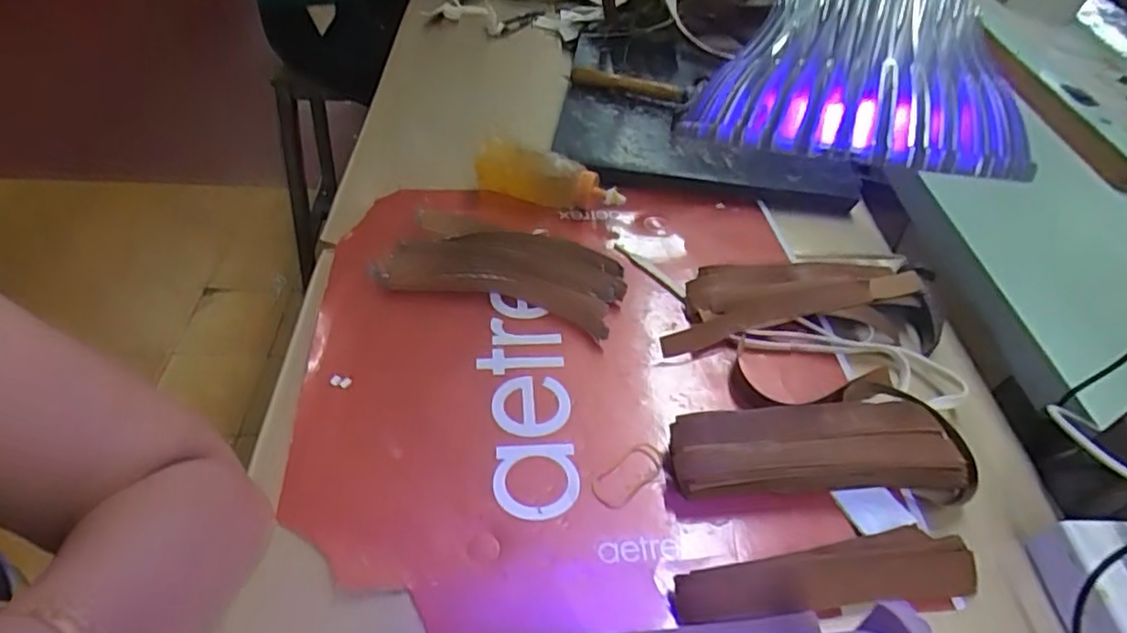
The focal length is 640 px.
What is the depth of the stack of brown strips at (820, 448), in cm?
42.3
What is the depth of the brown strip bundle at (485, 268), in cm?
53.5
